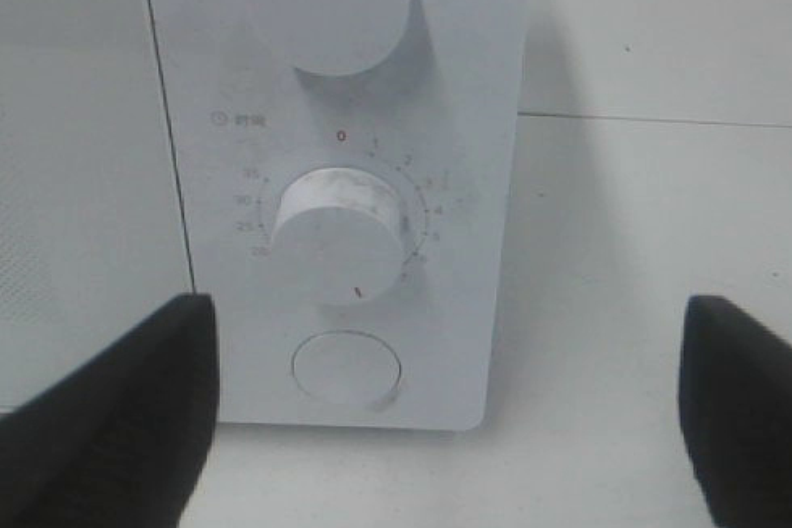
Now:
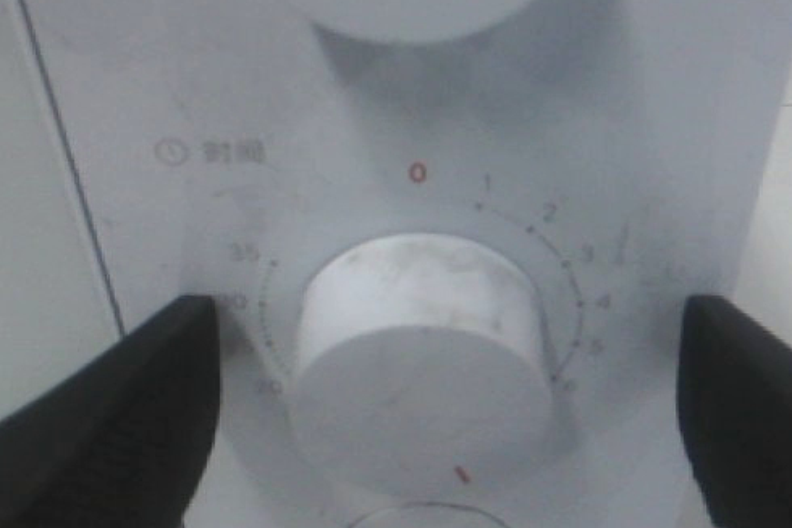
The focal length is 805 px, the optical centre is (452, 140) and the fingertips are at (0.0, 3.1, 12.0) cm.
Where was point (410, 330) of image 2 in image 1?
[330, 210]
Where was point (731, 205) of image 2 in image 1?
[497, 161]
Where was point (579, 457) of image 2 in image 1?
[431, 303]
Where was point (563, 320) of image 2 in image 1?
[417, 219]
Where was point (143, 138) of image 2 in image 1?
[206, 110]
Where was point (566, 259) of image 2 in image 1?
[417, 185]
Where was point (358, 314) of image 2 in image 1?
[305, 201]
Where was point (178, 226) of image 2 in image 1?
[218, 157]
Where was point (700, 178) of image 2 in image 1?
[481, 146]
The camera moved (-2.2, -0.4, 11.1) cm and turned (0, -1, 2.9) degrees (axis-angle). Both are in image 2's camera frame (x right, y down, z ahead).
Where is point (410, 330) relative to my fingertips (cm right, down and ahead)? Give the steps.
Same point in image 1: (330, 210)
Lens distortion: small
With the camera's turn undone = (330, 210) rotated by (0, 1, -2.9) degrees = (348, 216)
Disparity in y = 216 - 330 = -114 px
Pixels from centre = 216 - 140 = 76 px
Depth = (focal length · move down - pixels from centre · move ahead) / disparity = (805 · (-0.4) - 76 · 11.1) / (-114) = (-322 - 843.6) / (-114) = -1165.6 / (-114) = 10.2 cm
Right of the camera = (x - centre x) · depth / focal length = (410 - 452) · 10.2 / 805 = -0.5 cm
Down from the camera = (y - centre y) · depth / focal length = (330 - 140) · 10.2 / 805 = 2.4 cm
Offset = (right, down, depth) - fingertips = (-0.5, 2.4, 10.2) - (0.0, 3.1, 12.0) = (-0.5, -0.7, -1.8) cm
Between the fingers? maybe
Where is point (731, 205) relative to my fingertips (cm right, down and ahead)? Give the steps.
Same point in image 1: (497, 161)
Lens distortion: small
With the camera's turn undone = (497, 161) rotated by (0, 1, -2.9) degrees = (512, 158)
Disparity in x = 512 - 731 = -219 px
Pixels from centre = 512 - 452 = 60 px
Depth = (focal length · move right - pixels from centre · move ahead) / disparity = (805 · (-2.2) - 60 · 11.1) / (-219) = (-1771 - 666) / (-219) = -2437 / (-219) = 11.1 cm
Right of the camera = (x - centre x) · depth / focal length = (731 - 452) · 11.1 / 805 = 3.8 cm
Down from the camera = (y - centre y) · depth / focal length = (205 - 140) · 11.1 / 805 = 0.9 cm
Offset = (right, down, depth) - fingertips = (3.8, 0.9, 11.1) - (0.0, 3.1, 12.0) = (3.8, -2.2, -0.9) cm
Between the fingers? no
